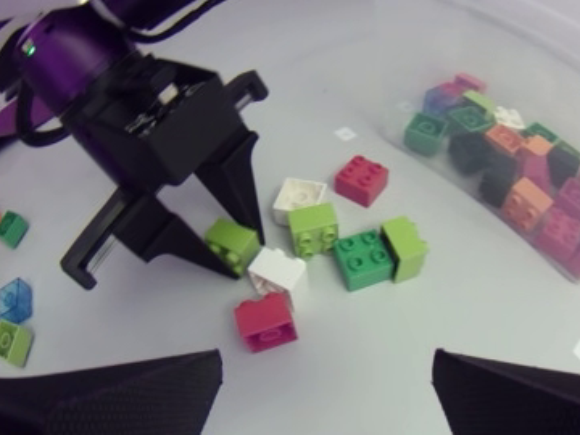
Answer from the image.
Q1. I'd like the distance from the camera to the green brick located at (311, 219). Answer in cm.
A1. Estimated at 24.1 cm.

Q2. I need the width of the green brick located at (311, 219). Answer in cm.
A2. About 3.1 cm, judging by the image.

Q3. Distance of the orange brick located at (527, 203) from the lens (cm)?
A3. I'd say 24.0 cm.

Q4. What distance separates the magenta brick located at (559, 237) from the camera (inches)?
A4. Roughly 9.1 in from the viewpoint.

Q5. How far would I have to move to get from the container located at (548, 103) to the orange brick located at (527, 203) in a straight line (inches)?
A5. About 3.4 in, straight-line.

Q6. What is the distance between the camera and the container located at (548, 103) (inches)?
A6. Close to 6.8 in.

